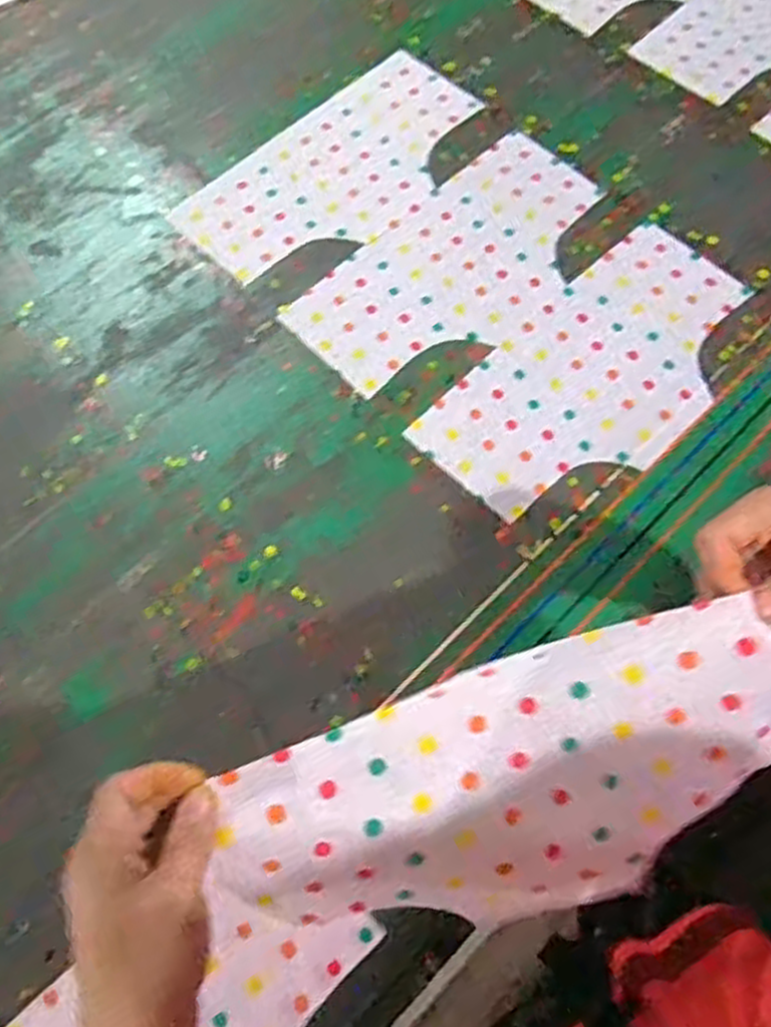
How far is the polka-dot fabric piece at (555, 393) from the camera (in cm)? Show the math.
Edge pixels: (474, 496), (728, 274)
True size ≈ 29.3 cm
Size in pixels = sqrt((728 - 474)^2 + (496 - 274)^2) = 337 px
Focal length ≈ 780 px
Depth = focal length * true size / size in pixels = 780 * 29.3 / 337 = 67.8 cm
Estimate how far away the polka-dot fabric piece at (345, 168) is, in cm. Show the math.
Edge pixels: (217, 265), (464, 91)
True size ≈ 30.2 cm
Size in pixels = sqrt((464 - 217)^2 + (265 - 91)^2) = 302 px
Depth = focal length * true size / size in pixels = 780 * 30.2 / 302 = 78.0 cm
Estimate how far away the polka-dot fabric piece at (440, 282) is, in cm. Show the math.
Edge pixels: (334, 371), (584, 177)
True size ≈ 29.6 cm
Size in pixels = sqrt((584 - 334)^2 + (371 - 177)^2) = 316 px
Depth = focal length * true size / size in pixels = 780 * 29.6 / 316 = 73.1 cm
